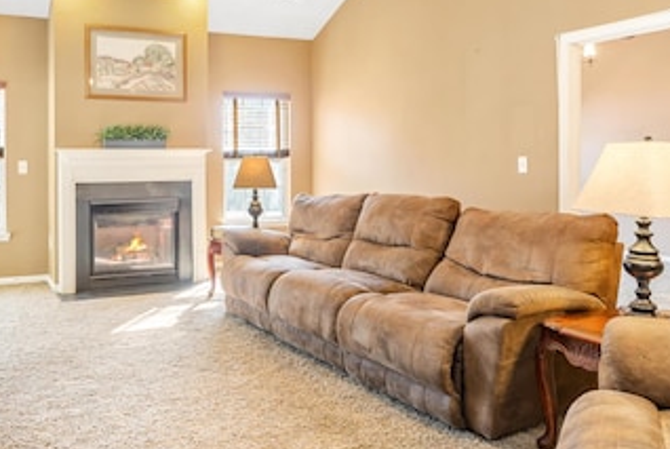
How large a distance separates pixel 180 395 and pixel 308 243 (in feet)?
6.01

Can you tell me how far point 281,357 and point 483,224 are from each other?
4.88ft

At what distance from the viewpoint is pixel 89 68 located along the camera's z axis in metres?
5.72

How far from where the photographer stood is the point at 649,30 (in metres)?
3.91

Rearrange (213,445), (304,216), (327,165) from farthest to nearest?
(327,165) > (304,216) > (213,445)

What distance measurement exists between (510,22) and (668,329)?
316 cm

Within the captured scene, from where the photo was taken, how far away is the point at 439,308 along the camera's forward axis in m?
3.34

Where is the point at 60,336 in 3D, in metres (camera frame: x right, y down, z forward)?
(-1.97, 0.79, 4.42)

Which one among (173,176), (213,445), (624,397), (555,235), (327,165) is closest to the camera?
(624,397)

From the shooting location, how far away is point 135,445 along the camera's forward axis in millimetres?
2761

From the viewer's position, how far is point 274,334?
4.40 metres

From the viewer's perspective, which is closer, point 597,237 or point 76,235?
point 597,237

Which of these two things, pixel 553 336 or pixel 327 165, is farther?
pixel 327 165

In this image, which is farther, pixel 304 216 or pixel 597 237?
pixel 304 216

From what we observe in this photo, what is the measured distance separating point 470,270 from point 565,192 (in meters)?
1.16

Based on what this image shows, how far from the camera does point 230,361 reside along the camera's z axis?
3933mm

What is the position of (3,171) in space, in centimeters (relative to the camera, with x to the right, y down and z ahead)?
(-337, -53, 609)

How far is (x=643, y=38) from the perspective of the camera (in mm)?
6947

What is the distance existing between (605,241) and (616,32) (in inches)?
61.9

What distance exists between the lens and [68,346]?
417 cm

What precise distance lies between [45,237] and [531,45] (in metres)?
4.96

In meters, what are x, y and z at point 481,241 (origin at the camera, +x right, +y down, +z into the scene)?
(0.82, 0.08, 3.69)

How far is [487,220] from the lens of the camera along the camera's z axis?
375cm
